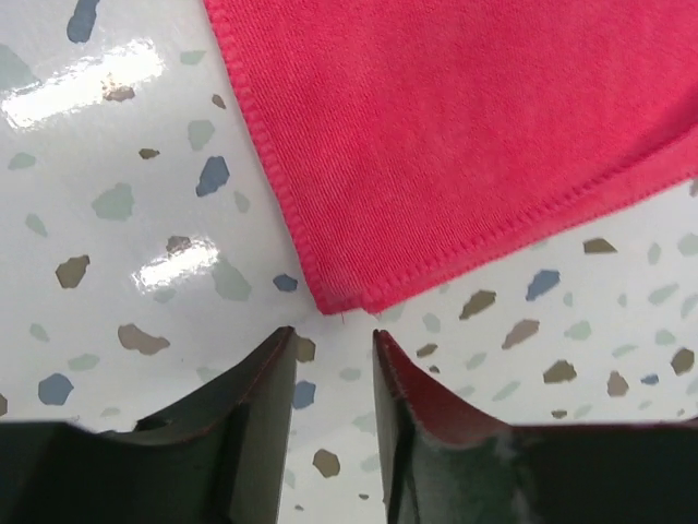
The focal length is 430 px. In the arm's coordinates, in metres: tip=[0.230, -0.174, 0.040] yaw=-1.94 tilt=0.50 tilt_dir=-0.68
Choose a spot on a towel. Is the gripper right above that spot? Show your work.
Towel: at (434, 135)
Where the gripper would land: (324, 304)
Error right in the picture: about 0.042 m
Error up in the picture: about 0.064 m
Picture right, in the arm's axes = (cos(yaw), sin(yaw)) = (cos(-1.94), sin(-1.94)) = (-0.361, -0.933)
Picture up, in the arm's axes = (-sin(yaw), cos(yaw)) = (0.933, -0.361)
Move = error right * picture right + error up * picture up = 0.042 * (-0.361, -0.933) + 0.064 * (0.933, -0.361) = (0.045, -0.062) m
Goal = tip + move = (0.230, -0.174) + (0.045, -0.062) = (0.275, -0.236) m
Length of the move = sqrt(0.045^2 + (-0.062)^2) = 0.077 m
Lined up (within 0.02 m)? 0.077 >= 0.02, so no
